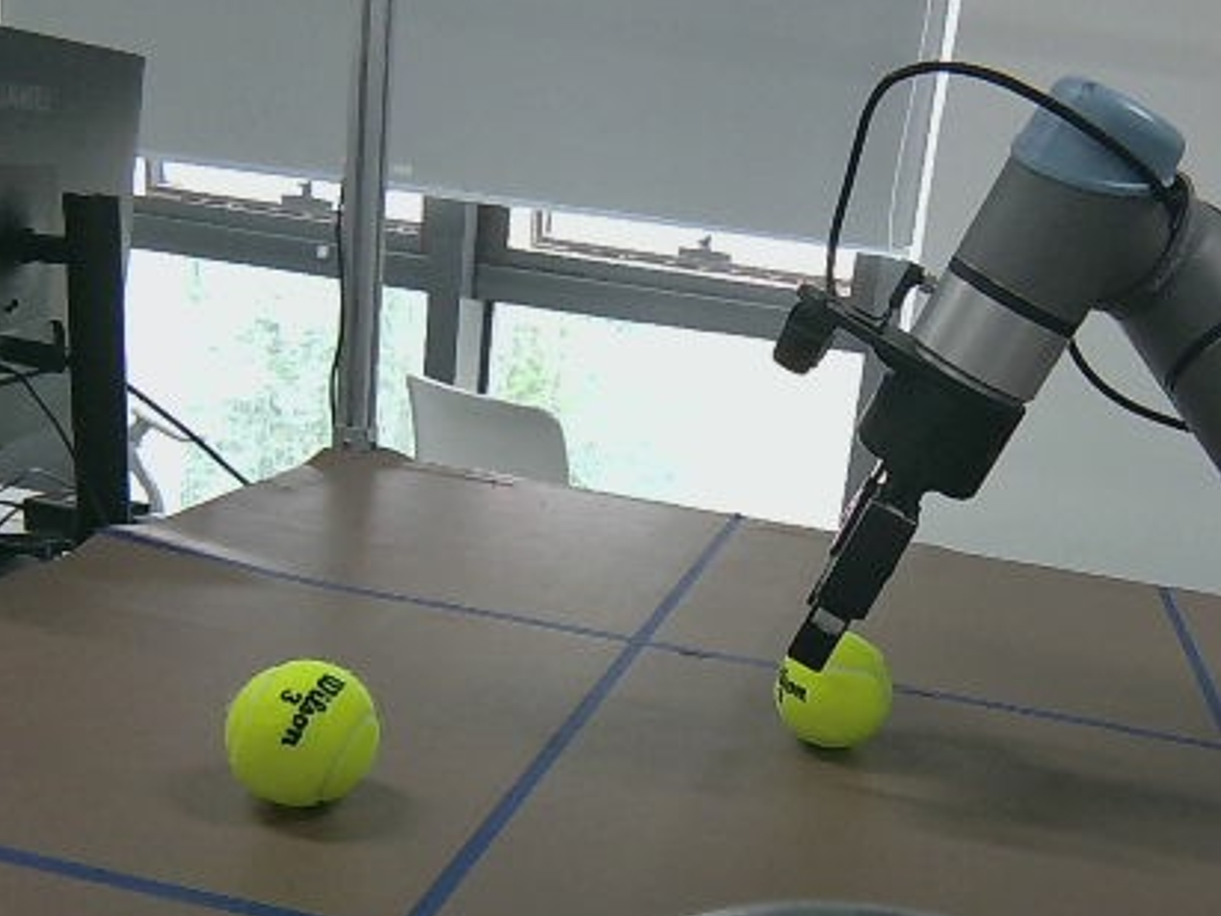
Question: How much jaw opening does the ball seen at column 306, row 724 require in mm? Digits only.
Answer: 67

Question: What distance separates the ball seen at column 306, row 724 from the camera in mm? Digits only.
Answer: 624

